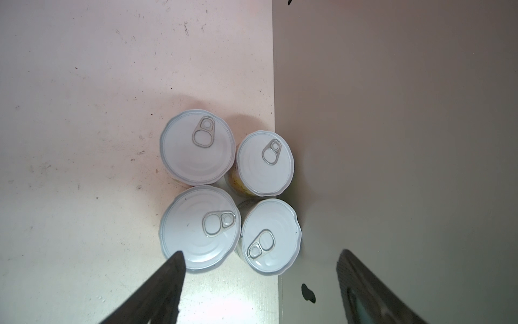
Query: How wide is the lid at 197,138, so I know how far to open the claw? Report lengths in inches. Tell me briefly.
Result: Somewhere near 3 in.
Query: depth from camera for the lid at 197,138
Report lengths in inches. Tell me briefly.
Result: Around 7 in.
